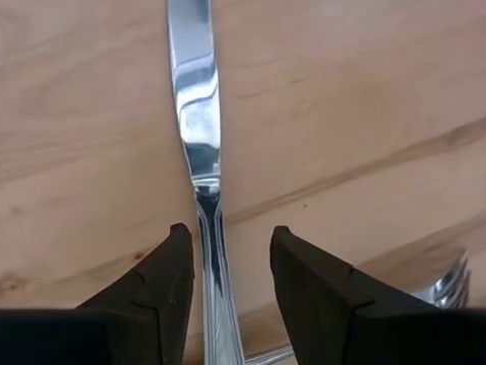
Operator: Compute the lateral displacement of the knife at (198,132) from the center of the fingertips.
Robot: Left by 1.0 cm.
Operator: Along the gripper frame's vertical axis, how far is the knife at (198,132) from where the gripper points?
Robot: Up by 3.0 cm.
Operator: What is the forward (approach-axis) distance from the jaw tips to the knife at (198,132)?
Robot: 4.0 cm.
